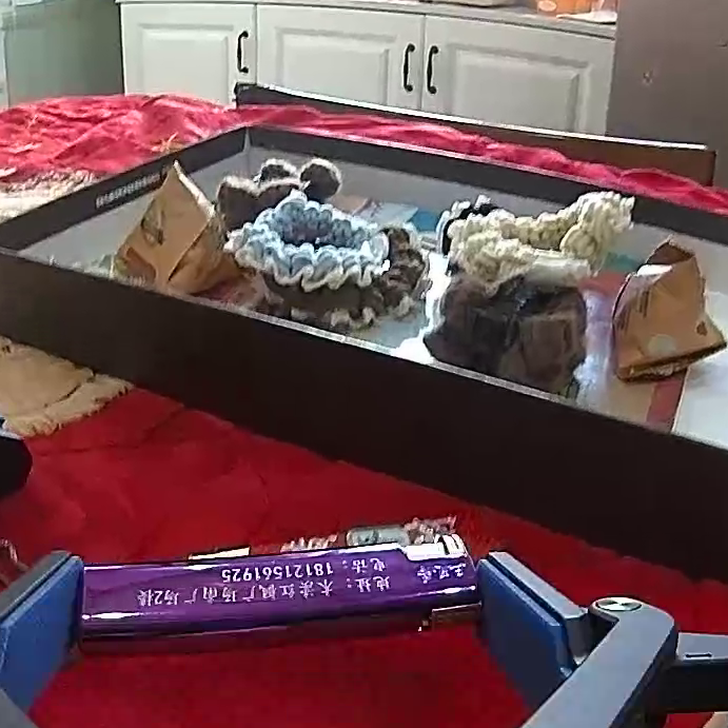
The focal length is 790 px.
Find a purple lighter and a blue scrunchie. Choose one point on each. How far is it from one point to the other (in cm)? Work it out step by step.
Purple lighter: pixel (382, 588), depth ≈ 13.6 cm
Blue scrunchie: pixel (300, 251), depth ≈ 29.2 cm
Gap across the image ≈ 8.5 cm
Depth gap = 29.2 - 13.6 = 15.6 cm
Straight-line distance = √(gap across the image² + depth gap²) = √(8.5² + 15.6²) = 17.8 cm
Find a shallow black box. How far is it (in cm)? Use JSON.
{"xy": [722, 493], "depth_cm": 17.6}
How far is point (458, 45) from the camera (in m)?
1.620
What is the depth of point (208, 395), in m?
0.260
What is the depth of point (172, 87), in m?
2.054
